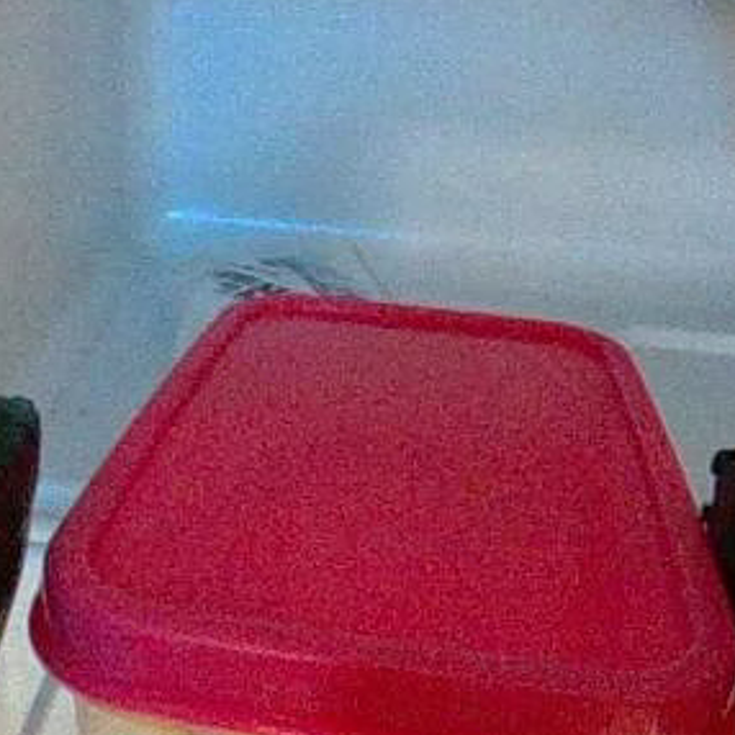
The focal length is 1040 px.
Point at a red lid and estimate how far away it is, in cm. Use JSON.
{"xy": [386, 515], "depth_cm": 9.7}
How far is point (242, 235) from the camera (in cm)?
30.3
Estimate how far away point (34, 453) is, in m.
0.09
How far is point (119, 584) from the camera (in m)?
0.09
